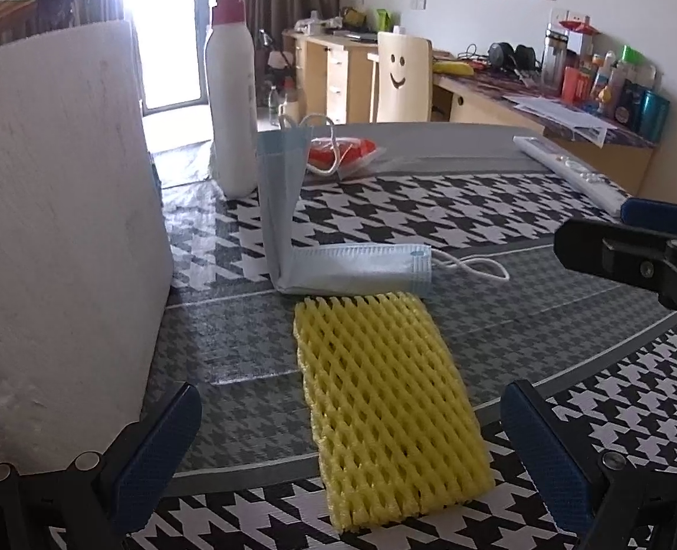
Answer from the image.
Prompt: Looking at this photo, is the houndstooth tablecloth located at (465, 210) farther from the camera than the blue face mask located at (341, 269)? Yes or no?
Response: Yes.

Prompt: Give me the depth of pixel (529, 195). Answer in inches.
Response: About 12.8in.

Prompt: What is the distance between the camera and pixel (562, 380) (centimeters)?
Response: About 16.4cm.

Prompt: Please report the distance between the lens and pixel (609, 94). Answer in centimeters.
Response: About 74.6cm.

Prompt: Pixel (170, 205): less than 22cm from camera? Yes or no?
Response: No.

